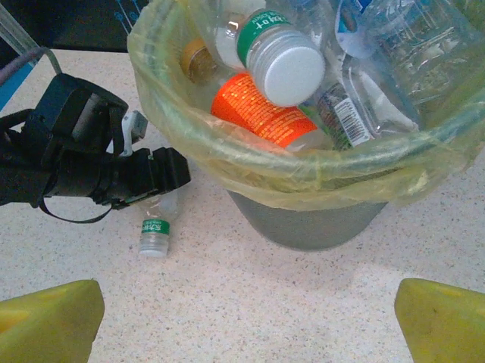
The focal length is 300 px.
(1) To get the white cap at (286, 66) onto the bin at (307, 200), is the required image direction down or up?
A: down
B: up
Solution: A: down
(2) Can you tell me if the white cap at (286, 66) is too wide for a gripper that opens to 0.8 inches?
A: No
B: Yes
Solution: B: Yes
